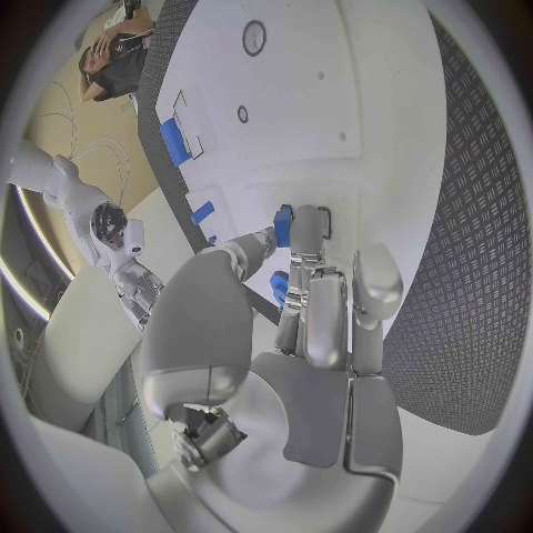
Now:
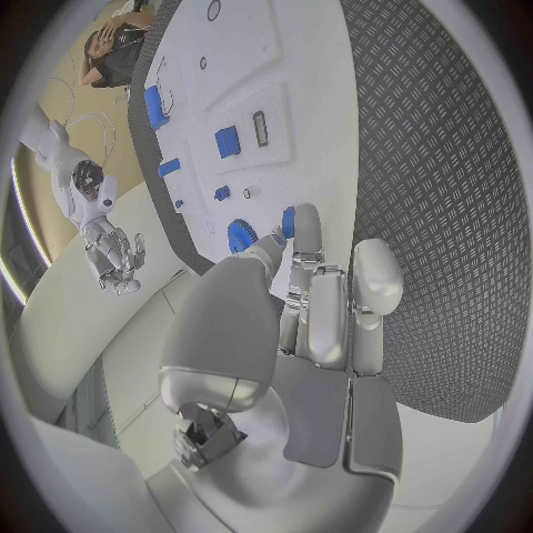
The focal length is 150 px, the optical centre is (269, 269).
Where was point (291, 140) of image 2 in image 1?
[356, 242]
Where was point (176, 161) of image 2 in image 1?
[208, 205]
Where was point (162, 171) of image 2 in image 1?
[197, 220]
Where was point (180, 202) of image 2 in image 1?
[214, 239]
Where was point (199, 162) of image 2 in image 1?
[237, 211]
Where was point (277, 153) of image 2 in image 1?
[339, 249]
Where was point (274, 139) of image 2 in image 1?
[339, 237]
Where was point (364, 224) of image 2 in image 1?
[405, 310]
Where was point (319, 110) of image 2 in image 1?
[390, 226]
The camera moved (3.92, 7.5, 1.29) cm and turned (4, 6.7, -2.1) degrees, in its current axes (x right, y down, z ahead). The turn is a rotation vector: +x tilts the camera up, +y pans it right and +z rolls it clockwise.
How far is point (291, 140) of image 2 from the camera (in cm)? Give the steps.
In image 1: (356, 242)
Lens distortion: too large to triangulate
Depth ~ 10.2 cm
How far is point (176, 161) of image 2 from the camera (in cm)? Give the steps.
In image 1: (208, 205)
Lens distortion: too large to triangulate
Depth ~ 19.7 cm
